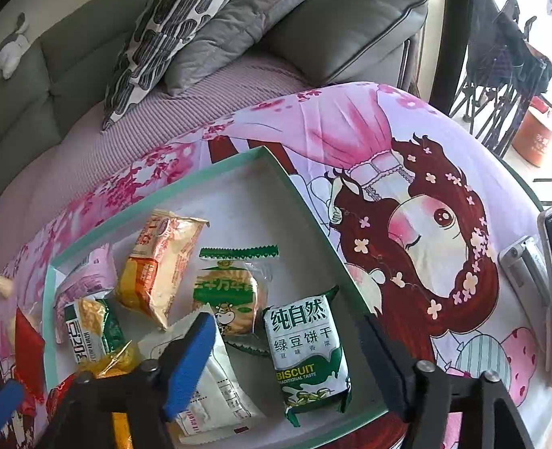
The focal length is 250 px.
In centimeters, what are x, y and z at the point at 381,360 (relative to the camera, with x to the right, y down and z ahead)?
(3.9, 4.9, 7.5)

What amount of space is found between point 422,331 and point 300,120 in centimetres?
25.9

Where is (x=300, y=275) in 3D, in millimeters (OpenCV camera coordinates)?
(18, 36, 174)

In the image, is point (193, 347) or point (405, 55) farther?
point (405, 55)

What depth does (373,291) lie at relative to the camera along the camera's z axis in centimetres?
16.0

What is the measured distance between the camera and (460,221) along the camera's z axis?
0.579 ft

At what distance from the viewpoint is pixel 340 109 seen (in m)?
0.292

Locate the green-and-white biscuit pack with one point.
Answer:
(306, 352)

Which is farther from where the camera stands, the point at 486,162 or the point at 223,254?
the point at 486,162

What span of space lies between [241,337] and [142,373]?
8.5 cm

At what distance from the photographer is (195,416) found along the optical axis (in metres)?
0.112

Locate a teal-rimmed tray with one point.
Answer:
[309, 219]

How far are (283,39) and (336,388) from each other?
1.728 ft

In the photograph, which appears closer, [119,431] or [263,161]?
[119,431]

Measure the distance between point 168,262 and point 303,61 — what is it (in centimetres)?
39.9

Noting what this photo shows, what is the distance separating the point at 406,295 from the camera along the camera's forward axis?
0.153m

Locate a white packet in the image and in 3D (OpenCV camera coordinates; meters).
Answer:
(216, 393), at (-0.036, 0.096, 0.116)

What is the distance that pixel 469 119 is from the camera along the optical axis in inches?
34.02

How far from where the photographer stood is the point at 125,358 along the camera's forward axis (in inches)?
4.87

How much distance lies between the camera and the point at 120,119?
1.276 feet
